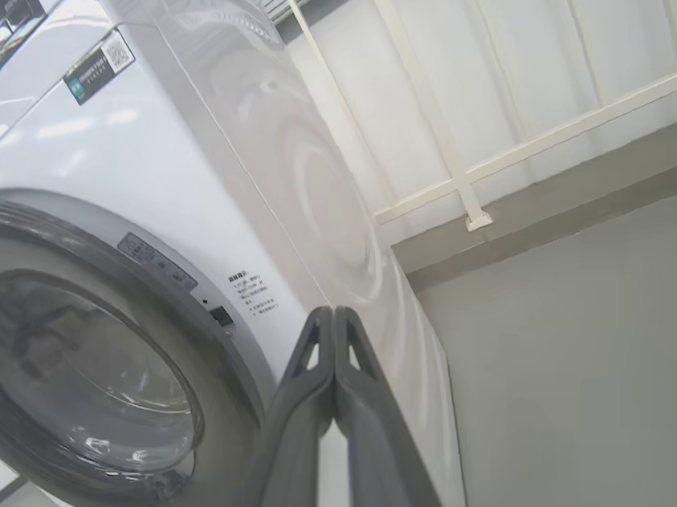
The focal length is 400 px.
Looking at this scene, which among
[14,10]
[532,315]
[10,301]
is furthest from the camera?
[532,315]

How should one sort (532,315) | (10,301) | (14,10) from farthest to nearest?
(532,315), (10,301), (14,10)

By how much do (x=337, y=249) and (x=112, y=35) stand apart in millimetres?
296

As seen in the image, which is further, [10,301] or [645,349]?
[645,349]

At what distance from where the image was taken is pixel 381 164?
3.683ft

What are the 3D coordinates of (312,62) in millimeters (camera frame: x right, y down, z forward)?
(-67, -498, 1023)

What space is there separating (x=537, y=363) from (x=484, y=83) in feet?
2.270

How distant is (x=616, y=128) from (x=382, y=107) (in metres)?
0.625

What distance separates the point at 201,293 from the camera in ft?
1.131

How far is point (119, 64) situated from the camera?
0.893ft

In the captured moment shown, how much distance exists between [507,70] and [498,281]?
51.9 centimetres

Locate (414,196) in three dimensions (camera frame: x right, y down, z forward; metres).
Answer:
(0.209, -0.156, 1.102)

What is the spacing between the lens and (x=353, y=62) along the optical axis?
3.328ft

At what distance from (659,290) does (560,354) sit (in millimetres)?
212

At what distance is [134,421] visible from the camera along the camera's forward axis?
1.727 feet

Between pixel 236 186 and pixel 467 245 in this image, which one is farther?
pixel 467 245

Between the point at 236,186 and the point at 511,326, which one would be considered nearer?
the point at 236,186

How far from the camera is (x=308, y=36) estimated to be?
3.235 feet

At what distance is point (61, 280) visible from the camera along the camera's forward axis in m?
0.336

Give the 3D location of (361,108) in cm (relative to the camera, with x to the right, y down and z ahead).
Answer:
(6.2, -38.8, 106.4)

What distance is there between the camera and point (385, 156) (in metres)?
1.113

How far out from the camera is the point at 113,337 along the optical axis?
0.471 metres

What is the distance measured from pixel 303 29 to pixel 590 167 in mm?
840
